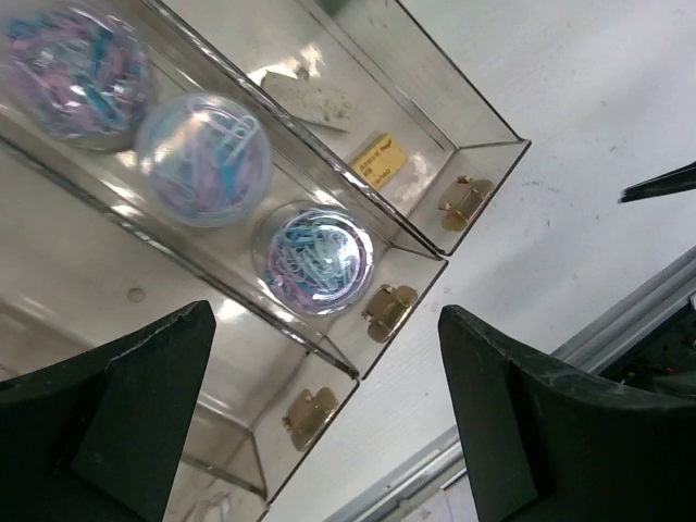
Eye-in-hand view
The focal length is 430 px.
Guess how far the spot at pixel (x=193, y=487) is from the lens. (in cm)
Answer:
~27.5 cm
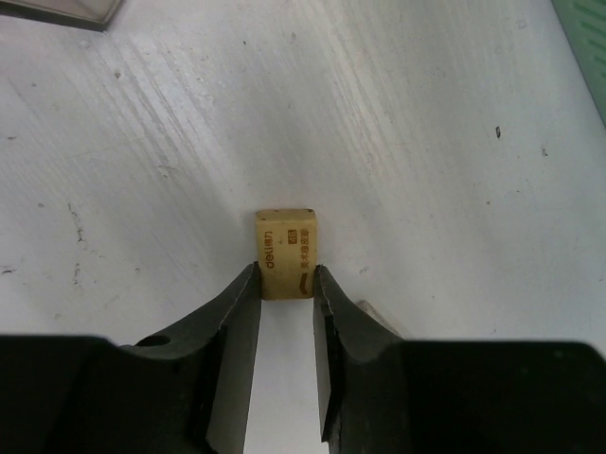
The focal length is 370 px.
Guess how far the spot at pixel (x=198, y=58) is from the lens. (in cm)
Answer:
~11.9 cm
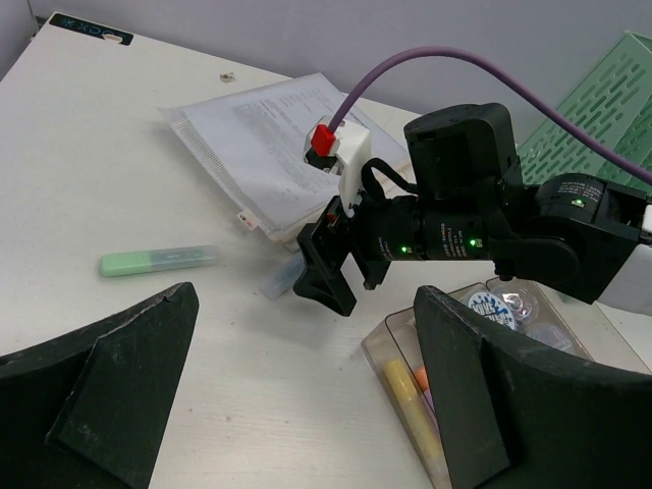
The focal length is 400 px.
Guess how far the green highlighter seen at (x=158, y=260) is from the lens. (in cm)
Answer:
~41.2 cm
